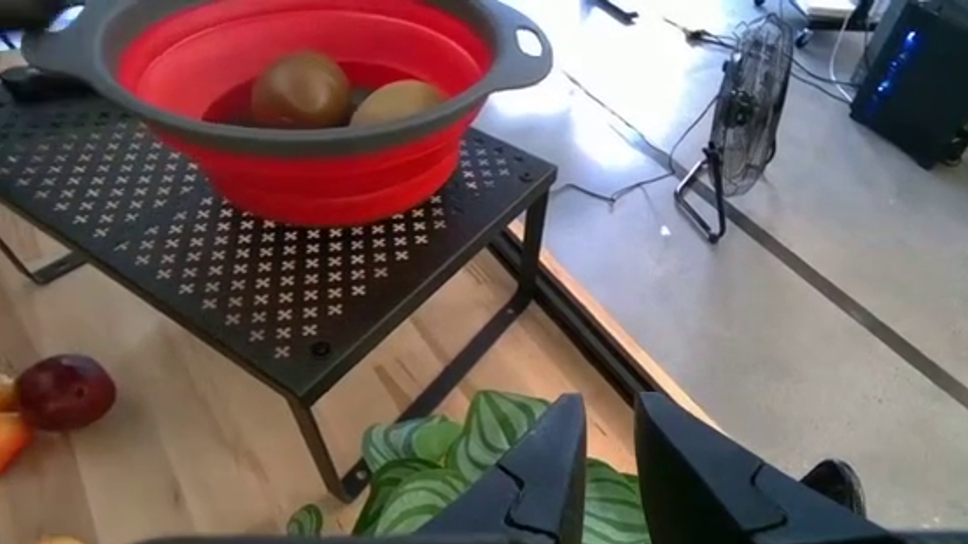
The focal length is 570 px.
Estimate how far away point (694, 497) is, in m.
0.07
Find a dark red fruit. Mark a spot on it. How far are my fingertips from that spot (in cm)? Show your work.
Where the fingertips would meet: pixel (619, 410), depth ≈ 10.9 cm
Dark red fruit: pixel (65, 387), depth ≈ 33.4 cm
Forward = object depth - fingertip depth = 33.4 - 10.9 = 22.5 cm
Right of the fingertips ≈ -30.9 cm
Down from the fingertips ≈ 2.6 cm
Total distance = √(forward² + right² + down²) = √(22.5² + (-30.9)² + 2.6²) = 38.3 cm
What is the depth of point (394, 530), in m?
0.22
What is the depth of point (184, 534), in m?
0.33
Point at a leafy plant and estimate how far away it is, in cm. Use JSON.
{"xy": [431, 453], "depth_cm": 26.4}
